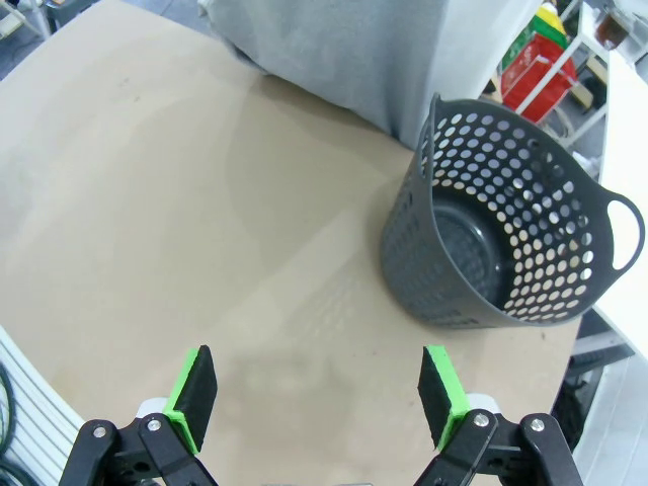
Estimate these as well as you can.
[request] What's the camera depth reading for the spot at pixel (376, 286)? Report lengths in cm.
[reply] Roughly 47.3 cm from the viewpoint.
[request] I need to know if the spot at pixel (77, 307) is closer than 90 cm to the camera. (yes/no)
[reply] Yes
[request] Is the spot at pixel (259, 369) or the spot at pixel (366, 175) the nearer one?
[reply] Pretty sure it's the spot at pixel (259, 369).
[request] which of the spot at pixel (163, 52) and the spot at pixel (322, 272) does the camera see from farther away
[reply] Farther: the spot at pixel (163, 52)
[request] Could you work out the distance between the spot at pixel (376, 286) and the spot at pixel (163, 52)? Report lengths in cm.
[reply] approx 54.6 cm
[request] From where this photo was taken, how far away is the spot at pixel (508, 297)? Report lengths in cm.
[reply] Estimated at 47.7 cm.
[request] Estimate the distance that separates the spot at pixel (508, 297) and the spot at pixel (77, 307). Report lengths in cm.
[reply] Roughly 58.8 cm.
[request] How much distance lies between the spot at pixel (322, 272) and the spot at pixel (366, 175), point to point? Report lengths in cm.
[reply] The distance is about 16.2 cm.
